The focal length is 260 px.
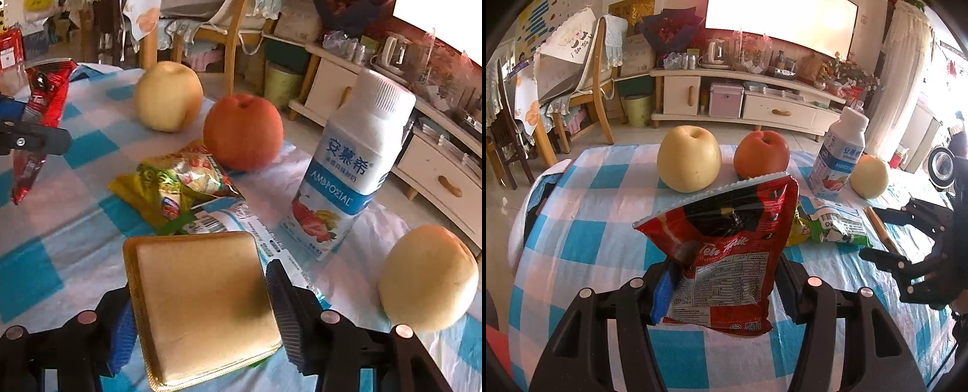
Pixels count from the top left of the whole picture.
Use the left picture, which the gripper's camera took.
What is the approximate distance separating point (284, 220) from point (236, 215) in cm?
5.3

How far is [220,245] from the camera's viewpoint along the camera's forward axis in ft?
0.347

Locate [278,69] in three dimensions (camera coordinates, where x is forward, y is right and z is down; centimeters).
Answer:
(135.3, 22.8, -71.3)

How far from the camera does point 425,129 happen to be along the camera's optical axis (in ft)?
3.065

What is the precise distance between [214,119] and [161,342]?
197 mm

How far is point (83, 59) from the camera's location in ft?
5.534

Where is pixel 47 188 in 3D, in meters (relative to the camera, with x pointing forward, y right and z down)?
(0.191, -0.175, -0.008)

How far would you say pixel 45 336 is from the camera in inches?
2.17

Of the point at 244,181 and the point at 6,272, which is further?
the point at 244,181

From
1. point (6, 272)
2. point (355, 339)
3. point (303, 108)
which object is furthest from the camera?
point (303, 108)

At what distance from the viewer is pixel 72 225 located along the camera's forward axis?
172 mm

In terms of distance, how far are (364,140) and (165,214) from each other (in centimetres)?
14.0

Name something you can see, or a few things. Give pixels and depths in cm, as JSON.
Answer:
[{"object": "tan square tray", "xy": [204, 306], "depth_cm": 9.0}, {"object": "blue-white wrapper", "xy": [235, 220], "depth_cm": 17.1}, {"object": "yellow-green snack wrapper", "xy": [179, 182], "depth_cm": 18.8}]

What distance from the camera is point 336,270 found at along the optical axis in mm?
191

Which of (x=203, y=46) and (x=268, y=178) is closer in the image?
(x=268, y=178)

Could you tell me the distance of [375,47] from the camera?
1011mm

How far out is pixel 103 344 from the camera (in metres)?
0.058

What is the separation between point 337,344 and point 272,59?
5.078 ft
